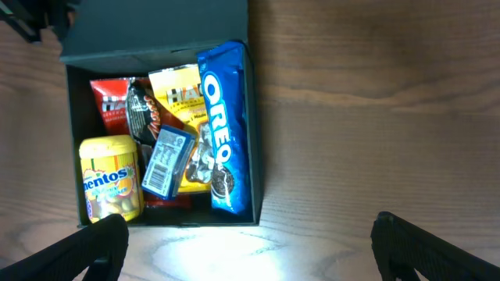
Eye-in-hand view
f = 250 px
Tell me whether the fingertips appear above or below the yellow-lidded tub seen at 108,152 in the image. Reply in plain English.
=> The fingertips appear below the yellow-lidded tub seen at 108,152 in the image.
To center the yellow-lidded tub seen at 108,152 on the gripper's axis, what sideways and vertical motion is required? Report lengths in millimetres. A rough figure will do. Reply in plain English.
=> Go 145 mm to the left and 50 mm down.
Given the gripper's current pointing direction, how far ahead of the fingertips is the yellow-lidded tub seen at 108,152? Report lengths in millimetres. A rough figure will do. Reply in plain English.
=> Looks like 159 mm.
